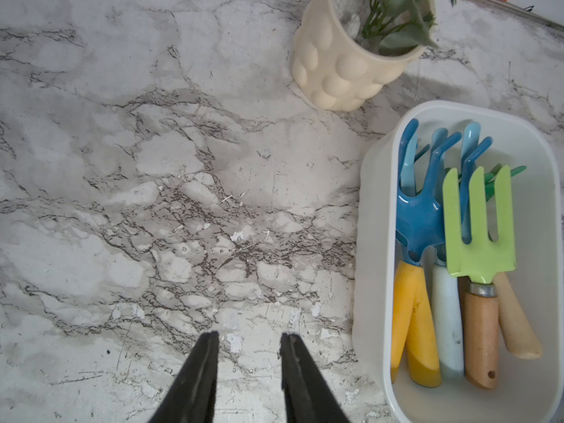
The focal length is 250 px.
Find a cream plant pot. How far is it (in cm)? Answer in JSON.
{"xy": [340, 74], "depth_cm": 20.2}
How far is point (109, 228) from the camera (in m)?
0.220
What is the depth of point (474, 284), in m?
0.211
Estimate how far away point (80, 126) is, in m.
0.223
